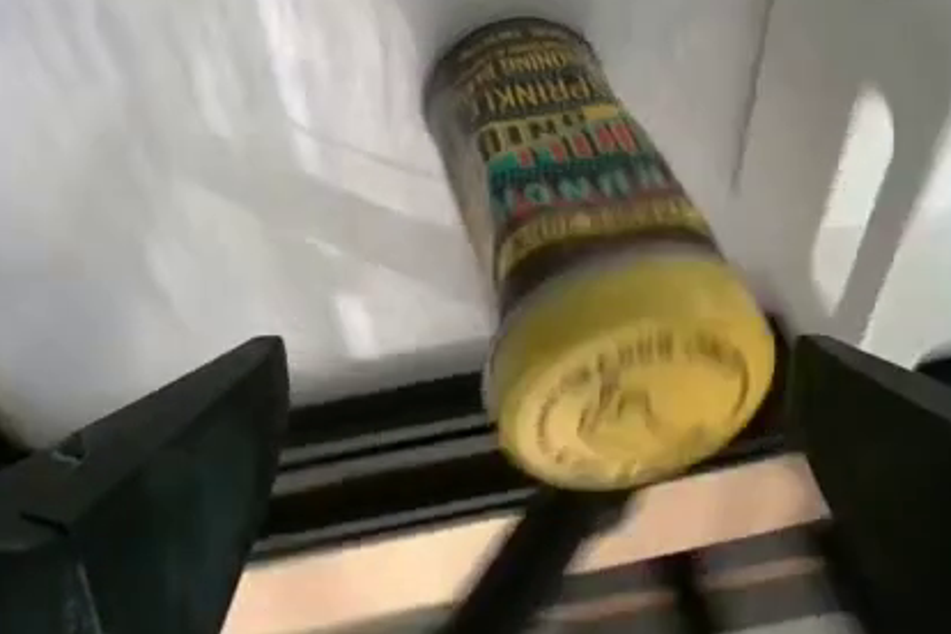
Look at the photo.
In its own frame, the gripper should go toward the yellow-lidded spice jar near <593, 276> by 0.7 centimeters right and 0.9 centimeters up.
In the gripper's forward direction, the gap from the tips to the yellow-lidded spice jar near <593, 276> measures 1.6 centimeters.
